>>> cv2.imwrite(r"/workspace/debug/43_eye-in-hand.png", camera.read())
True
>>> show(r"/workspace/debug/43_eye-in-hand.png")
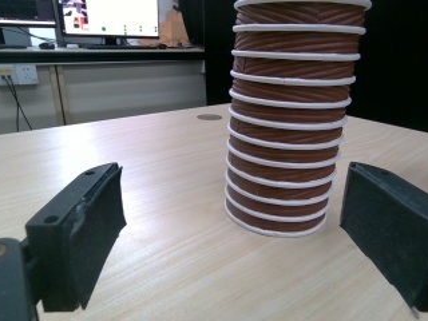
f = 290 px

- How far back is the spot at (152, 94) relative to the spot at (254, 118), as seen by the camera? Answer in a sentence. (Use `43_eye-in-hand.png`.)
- Behind the spot at (254, 118), at a greater camera distance, sits the spot at (152, 94), by 148.8 centimetres.
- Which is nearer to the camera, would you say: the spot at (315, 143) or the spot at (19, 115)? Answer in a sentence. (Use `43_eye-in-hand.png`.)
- Of the spot at (315, 143) and the spot at (19, 115), the lower depth value goes to the spot at (315, 143).
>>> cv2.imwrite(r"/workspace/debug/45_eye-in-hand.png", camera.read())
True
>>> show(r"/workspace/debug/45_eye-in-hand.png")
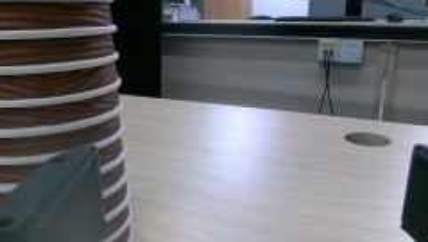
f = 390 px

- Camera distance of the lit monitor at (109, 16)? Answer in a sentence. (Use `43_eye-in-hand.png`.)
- Measured from the camera, the lit monitor at (109, 16) is 167.2 centimetres away.
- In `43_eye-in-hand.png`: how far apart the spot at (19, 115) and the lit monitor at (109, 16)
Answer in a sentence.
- The direct distance between the spot at (19, 115) and the lit monitor at (109, 16) works out to 78.3 centimetres.
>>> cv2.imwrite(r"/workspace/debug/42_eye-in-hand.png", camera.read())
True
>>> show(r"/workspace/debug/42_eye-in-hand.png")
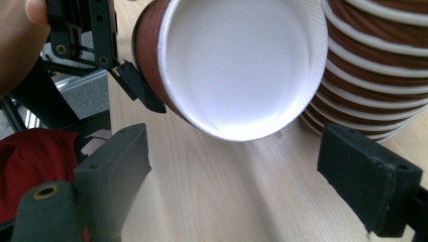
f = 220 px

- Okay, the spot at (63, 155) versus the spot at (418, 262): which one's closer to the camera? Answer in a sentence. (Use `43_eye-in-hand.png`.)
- Looking at the spot at (63, 155) and the spot at (418, 262), what sits nearer the lens is the spot at (418, 262).
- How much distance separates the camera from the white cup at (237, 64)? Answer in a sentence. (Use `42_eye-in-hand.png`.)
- Relative to the camera, the white cup at (237, 64) sits at a depth of 6.6 centimetres.
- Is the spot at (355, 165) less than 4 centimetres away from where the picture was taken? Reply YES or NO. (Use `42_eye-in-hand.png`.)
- NO
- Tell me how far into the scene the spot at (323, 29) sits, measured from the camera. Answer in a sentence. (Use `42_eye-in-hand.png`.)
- The scene depth at the spot at (323, 29) is 6.7 centimetres.
